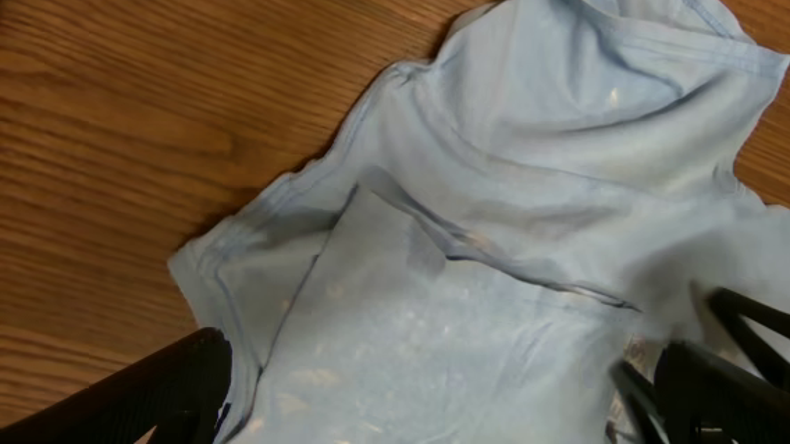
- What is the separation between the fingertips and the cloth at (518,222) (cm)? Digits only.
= 17.1
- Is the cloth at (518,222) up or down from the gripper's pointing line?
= down
